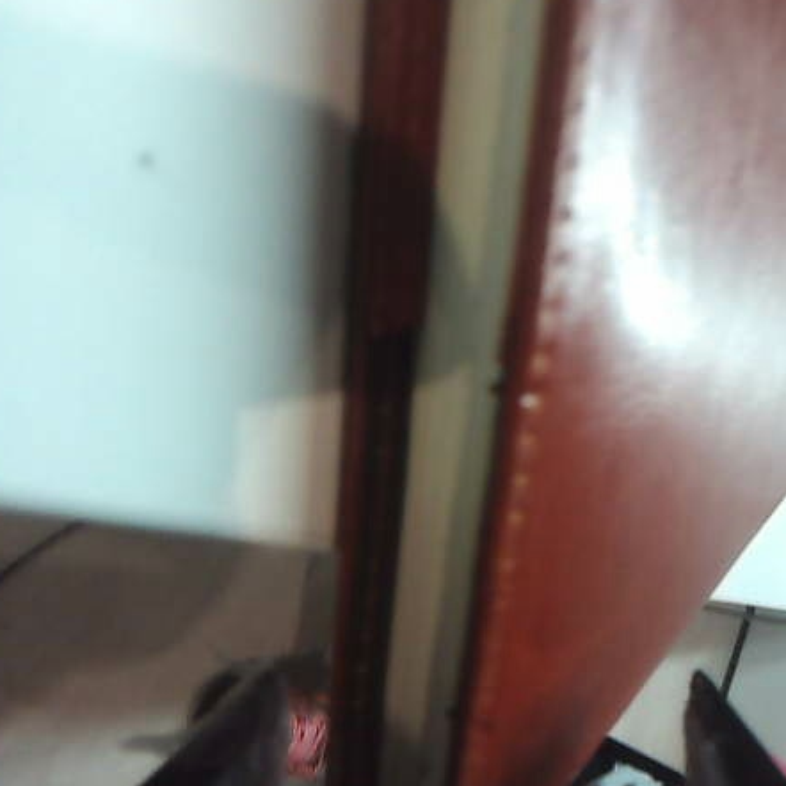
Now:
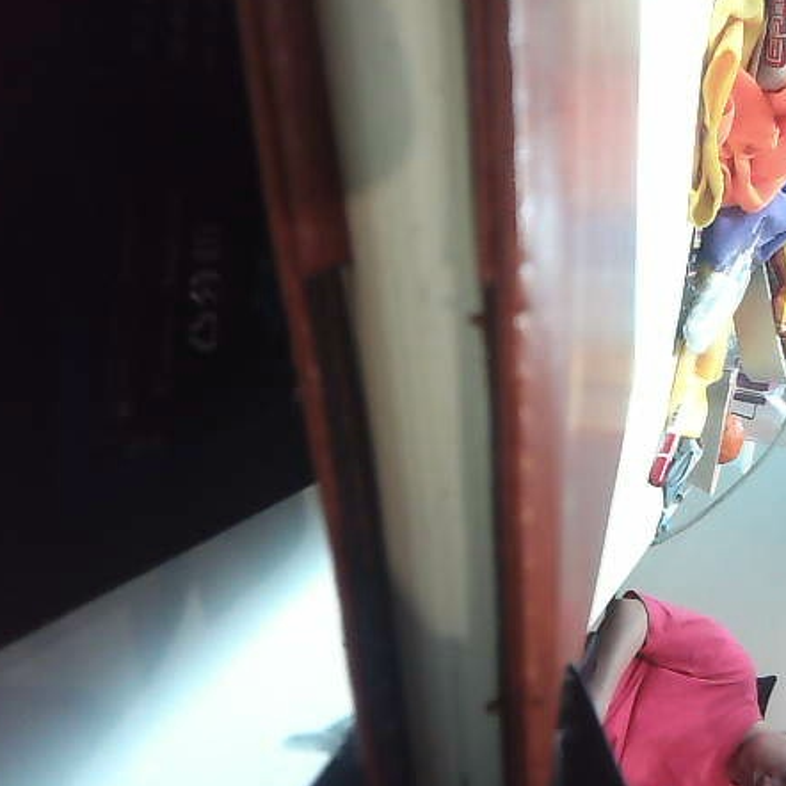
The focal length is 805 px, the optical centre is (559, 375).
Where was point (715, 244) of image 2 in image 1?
out of view
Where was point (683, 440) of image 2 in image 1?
out of view
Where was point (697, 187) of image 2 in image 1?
out of view
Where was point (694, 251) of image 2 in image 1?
out of view
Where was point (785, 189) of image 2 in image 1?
out of view
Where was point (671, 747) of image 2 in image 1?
out of view
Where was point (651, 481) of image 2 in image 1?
out of view
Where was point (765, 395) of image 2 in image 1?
out of view
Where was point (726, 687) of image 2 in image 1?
out of view
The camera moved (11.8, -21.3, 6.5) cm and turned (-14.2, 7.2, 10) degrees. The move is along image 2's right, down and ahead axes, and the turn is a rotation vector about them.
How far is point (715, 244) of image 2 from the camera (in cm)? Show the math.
In image 1: out of view, so can't triangulate
Depth by eye ≈ 87.9 cm
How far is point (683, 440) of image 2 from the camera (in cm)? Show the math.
In image 1: out of view, so can't triangulate
Depth by eye ≈ 91.5 cm
